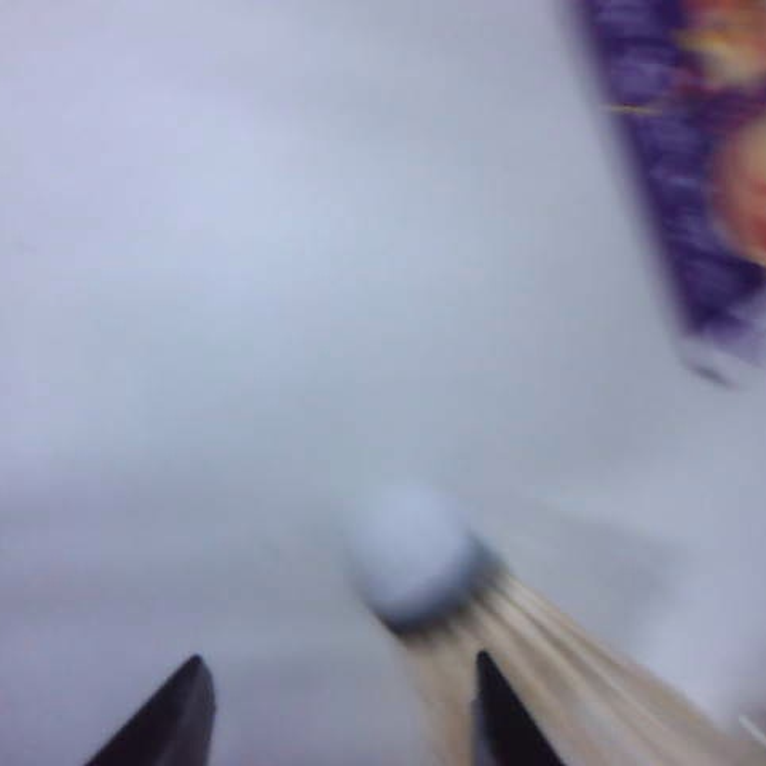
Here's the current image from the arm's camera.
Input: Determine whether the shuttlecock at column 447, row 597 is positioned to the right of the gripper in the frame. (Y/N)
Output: Y
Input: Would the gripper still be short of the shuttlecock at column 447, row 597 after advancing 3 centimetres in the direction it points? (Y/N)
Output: Y
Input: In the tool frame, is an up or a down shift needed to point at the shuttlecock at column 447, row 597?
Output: down
